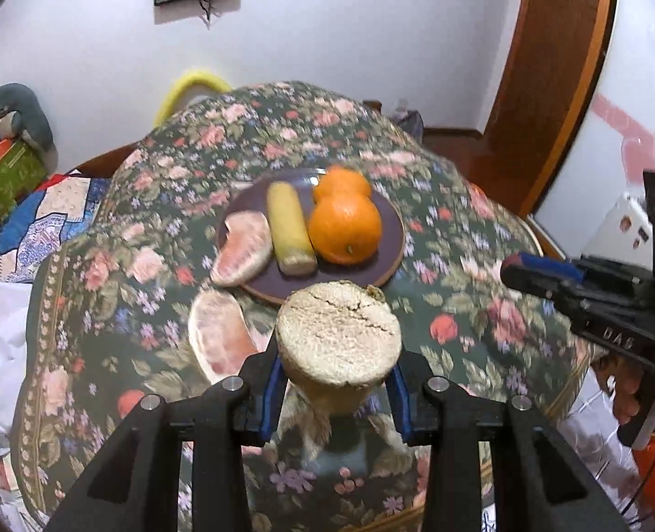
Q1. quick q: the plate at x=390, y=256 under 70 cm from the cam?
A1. Yep.

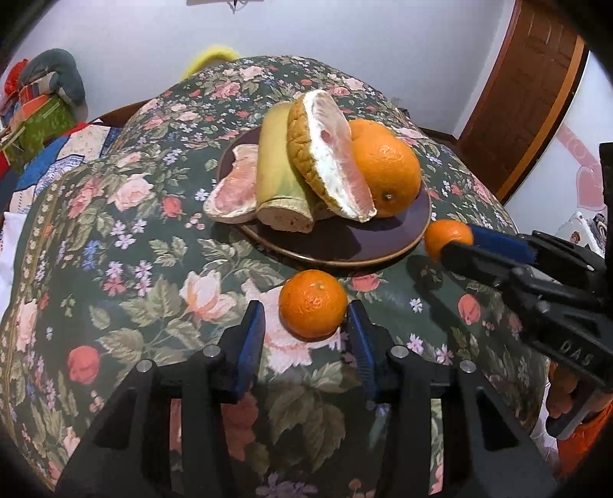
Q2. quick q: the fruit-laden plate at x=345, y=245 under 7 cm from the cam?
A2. Nope.

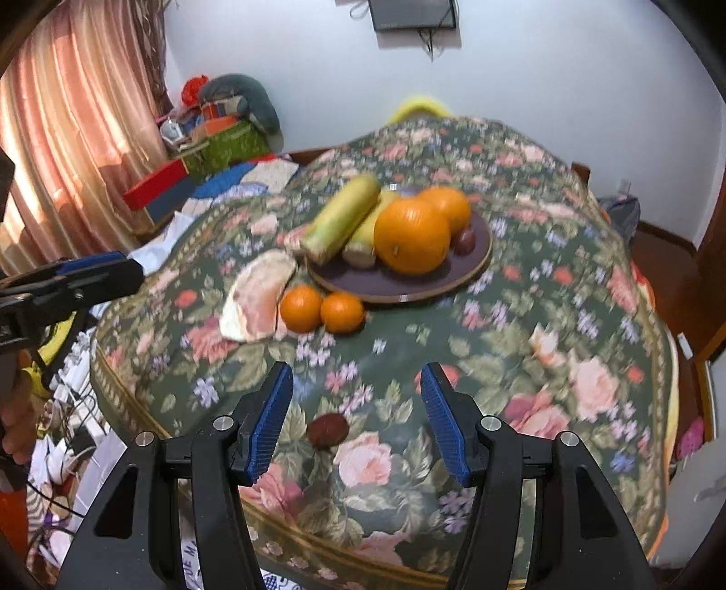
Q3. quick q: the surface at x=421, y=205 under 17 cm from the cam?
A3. Nope.

